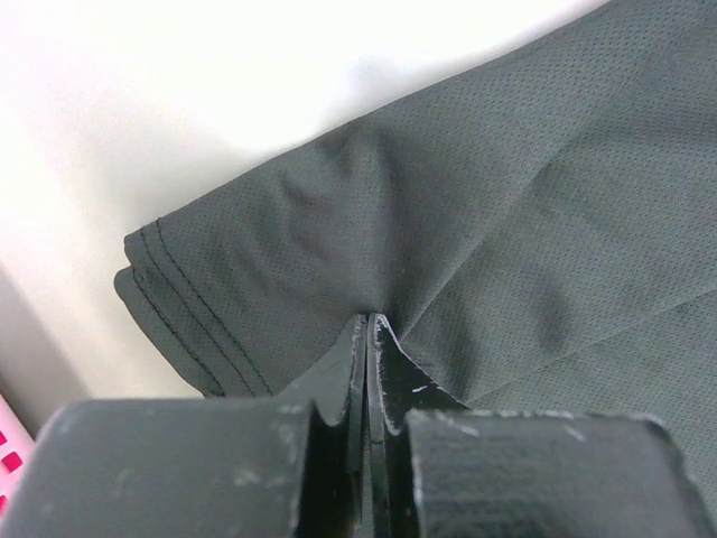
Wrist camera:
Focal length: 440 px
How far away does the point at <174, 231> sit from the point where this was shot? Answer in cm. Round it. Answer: 15 cm
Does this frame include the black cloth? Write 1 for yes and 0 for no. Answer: 1
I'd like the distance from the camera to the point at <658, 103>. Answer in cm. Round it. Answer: 13 cm
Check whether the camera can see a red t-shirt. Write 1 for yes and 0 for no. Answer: 0
